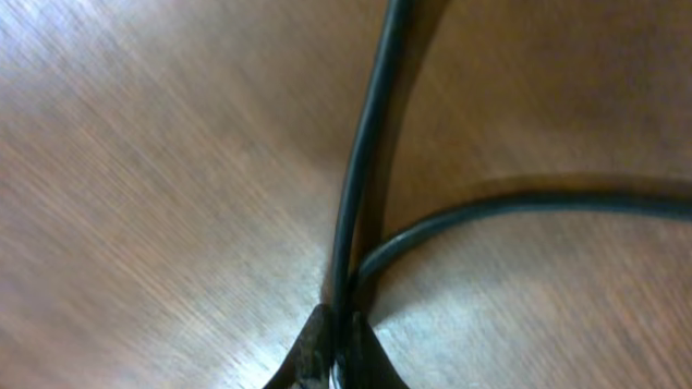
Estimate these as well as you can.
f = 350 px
The depth at the spot at pixel [597, 43] is 5.9 cm.
The distance from the camera to the spot at pixel [189, 265] is 10.4 cm.
Of the spot at pixel [234, 352] and the spot at pixel [319, 340], the one nearer the lens is the spot at pixel [319, 340].
The spot at pixel [27, 137] lies at roughly 9.8 cm from the camera.
The real-world distance between the spot at pixel [319, 340] and the spot at pixel [234, 352] is approximately 6.0 cm.
The spot at pixel [621, 326] appears at a camera distance of 8.0 cm.
Relative to the camera, the spot at pixel [466, 283] sits at a depth of 8.5 cm.
